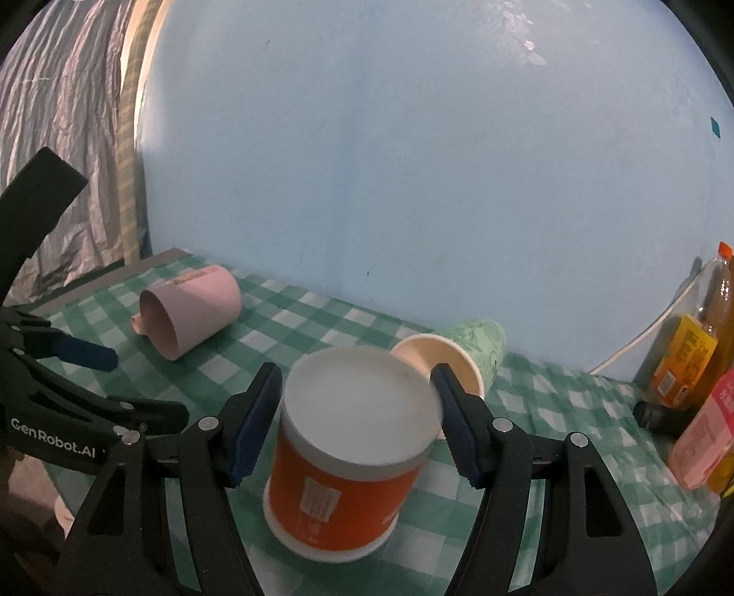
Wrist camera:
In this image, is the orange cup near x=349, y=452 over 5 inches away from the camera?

No.

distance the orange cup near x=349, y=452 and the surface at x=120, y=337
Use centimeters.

roughly 30.9 centimeters

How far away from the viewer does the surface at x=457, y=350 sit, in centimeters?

Roughly 17.8 centimeters.

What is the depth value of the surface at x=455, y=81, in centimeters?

About 24.1 centimeters from the camera.

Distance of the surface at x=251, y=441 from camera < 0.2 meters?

Yes.

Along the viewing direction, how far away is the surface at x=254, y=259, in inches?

That's 17.1 inches.

